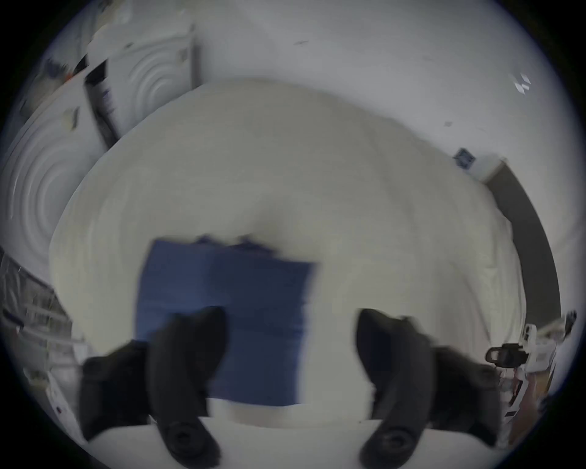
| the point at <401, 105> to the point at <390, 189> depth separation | 285 millimetres |
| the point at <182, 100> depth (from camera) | 421 millimetres |
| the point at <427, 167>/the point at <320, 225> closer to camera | the point at <320, 225> |
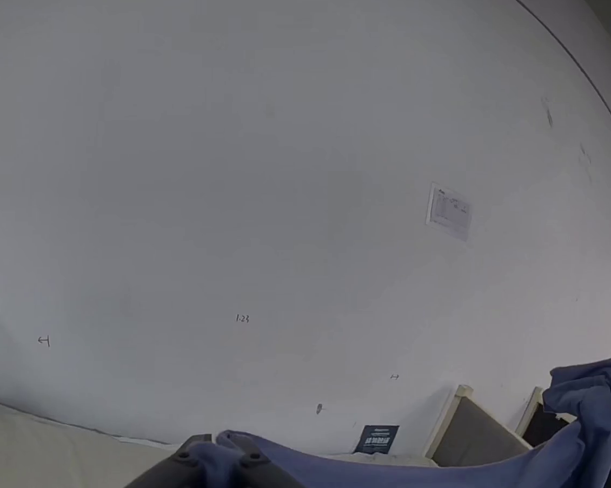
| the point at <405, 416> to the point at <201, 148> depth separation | 258 millimetres |
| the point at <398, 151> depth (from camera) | 1018 millimetres |
